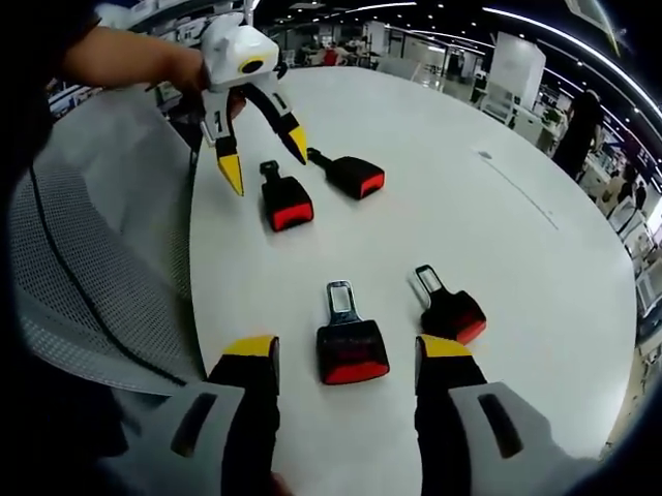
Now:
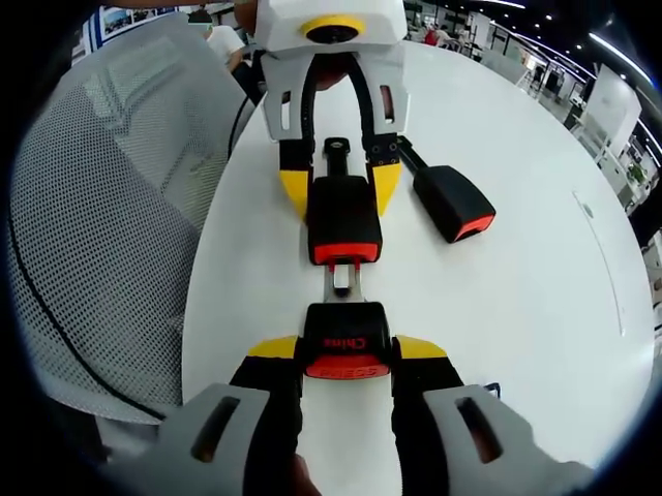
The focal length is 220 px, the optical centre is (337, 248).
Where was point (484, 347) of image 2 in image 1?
[408, 252]
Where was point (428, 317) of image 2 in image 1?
[357, 243]
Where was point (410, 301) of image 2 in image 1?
[341, 237]
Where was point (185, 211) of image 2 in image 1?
[171, 233]
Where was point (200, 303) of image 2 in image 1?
[201, 284]
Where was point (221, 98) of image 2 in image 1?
[174, 149]
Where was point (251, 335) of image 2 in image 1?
[245, 288]
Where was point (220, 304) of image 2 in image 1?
[217, 278]
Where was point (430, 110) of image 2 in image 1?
[332, 123]
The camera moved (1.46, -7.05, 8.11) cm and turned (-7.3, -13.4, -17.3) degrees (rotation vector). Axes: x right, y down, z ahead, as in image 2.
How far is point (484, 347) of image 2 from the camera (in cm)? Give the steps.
In image 1: (408, 252)
Lens distortion: too large to triangulate
Depth ≈ 13.1 cm
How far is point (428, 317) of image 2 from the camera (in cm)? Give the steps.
In image 1: (357, 243)
Lens distortion: too large to triangulate
Depth ≈ 14.6 cm
